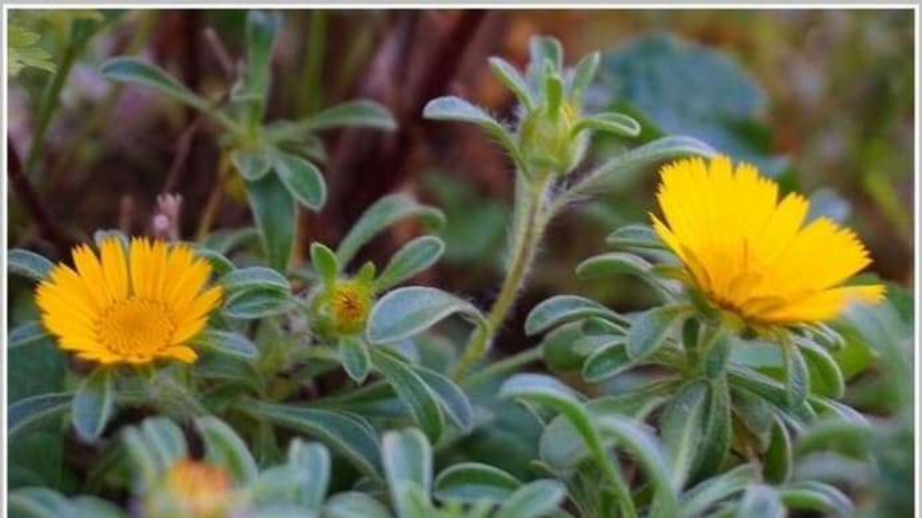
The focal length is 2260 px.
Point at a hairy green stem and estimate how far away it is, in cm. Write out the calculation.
Pixel: (516, 265)
Edge pixels: (460, 377), (545, 176)
Span in the image = sqrt((545 - 460)**2 + (377 - 176)**2) = 218 px
Physical span ~ 4.1 cm
Distance from the camera = focal length * physical span / span in the image = 2260 * 4.1 / 218 = 42.5 cm
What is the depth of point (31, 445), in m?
0.419
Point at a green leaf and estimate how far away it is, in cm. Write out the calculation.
Pixel: (692, 96)
Edge pixels: (605, 52), (783, 163)
Span in the image = sqrt((783 - 605)**2 + (163 - 52)**2) = 210 px
Physical span ~ 5.8 cm
Distance from the camera = focal length * physical span / span in the image = 2260 * 5.8 / 210 = 62.4 cm
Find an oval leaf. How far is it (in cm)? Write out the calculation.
Pixel: (330, 433)
Edge pixels: (247, 406), (380, 455)
Span in the image = sqrt((380 - 247)**2 + (455 - 406)**2) = 142 px
Physical span ~ 2.6 cm
Distance from the camera = focal length * physical span / span in the image = 2260 * 2.6 / 142 = 41.4 cm
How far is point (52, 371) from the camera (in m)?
0.449
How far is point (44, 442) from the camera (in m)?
0.420
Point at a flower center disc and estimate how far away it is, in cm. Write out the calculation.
Pixel: (135, 329)
Edge pixels: (96, 329), (175, 327)
Span in the image = sqrt((175 - 96)**2 + (329 - 327)**2) = 79 px
Physical span ~ 1.4 cm
Distance from the camera = focal length * physical span / span in the image = 2260 * 1.4 / 79 = 40.1 cm
